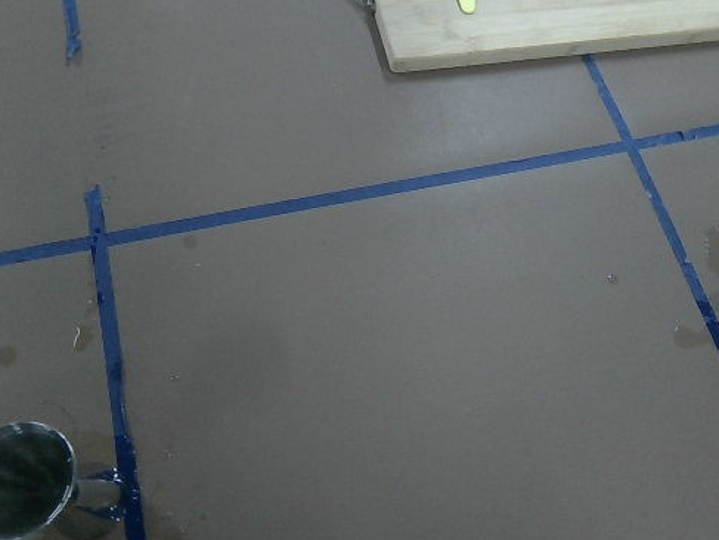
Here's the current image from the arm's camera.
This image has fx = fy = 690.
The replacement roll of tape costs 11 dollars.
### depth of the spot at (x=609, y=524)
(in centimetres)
42.0 centimeters.

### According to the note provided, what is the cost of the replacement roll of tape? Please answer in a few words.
11 dollars

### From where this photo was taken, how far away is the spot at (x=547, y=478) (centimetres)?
42.7 centimeters.

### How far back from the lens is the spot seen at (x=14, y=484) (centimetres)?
31.5 centimeters.

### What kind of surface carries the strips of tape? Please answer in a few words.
A flat grey surface

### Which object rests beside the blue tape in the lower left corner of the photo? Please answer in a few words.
A cup with a handle

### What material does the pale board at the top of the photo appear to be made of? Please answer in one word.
Wood

